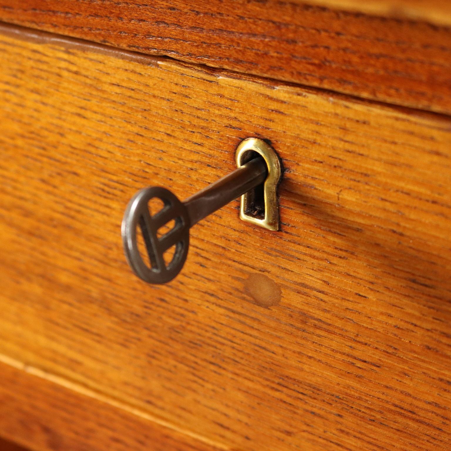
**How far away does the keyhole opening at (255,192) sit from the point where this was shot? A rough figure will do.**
25 centimeters

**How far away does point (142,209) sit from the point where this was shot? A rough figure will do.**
21 centimeters

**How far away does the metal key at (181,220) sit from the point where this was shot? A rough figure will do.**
21 centimeters

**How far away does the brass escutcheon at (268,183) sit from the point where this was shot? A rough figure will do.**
24 centimeters

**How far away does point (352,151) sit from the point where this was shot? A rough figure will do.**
22 centimeters

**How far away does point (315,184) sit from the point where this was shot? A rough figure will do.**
23 centimeters

